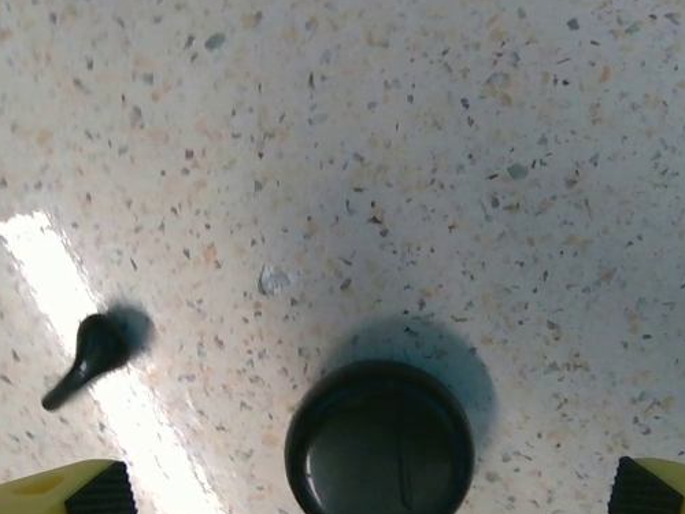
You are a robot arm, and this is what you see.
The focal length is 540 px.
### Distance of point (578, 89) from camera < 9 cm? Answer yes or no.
no

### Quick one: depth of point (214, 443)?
approx. 15.2 cm

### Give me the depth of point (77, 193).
approx. 14.7 cm

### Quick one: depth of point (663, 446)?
approx. 14.5 cm

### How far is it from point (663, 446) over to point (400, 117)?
approx. 11.8 cm

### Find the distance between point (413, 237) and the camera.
approx. 14.4 cm

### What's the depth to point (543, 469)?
approx. 14.8 cm

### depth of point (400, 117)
approx. 14.1 cm

